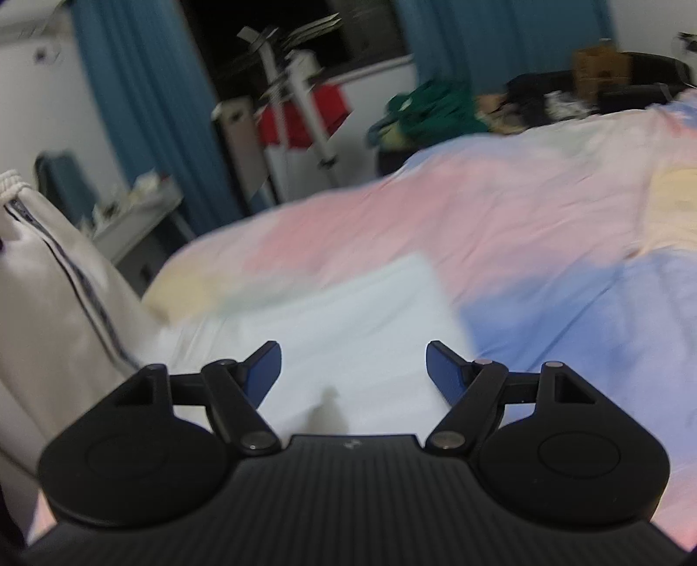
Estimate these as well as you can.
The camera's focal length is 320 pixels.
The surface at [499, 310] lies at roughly 0.28 m from the camera.
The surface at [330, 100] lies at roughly 1.28 m from the camera.
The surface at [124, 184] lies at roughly 1.74 m from the camera.
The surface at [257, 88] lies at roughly 2.03 m from the camera.
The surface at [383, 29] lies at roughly 1.45 m from the camera.
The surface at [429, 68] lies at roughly 1.41 m from the camera.
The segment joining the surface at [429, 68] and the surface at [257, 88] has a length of 1.32 m.
